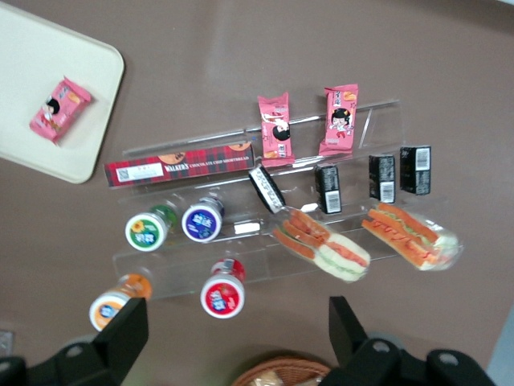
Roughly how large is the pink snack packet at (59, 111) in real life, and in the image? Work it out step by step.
True size ≈ 11.4 cm
Edges: (41, 136), (79, 86)
Size in pixels = √((79 − 41)² + (136 − 86)²) = 63 px
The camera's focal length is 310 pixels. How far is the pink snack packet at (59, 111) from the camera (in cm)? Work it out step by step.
Depth = focal length × true size ÷ size in pixels = 310 × 11.4 ÷ 63 = 56.1 cm
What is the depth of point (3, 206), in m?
0.604
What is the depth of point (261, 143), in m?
0.582
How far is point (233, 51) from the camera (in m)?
0.567
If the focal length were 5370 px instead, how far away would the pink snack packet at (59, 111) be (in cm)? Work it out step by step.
Depth = focal length × true size ÷ size in pixels = 5370 × 11.4 ÷ 63 = 971.7 cm
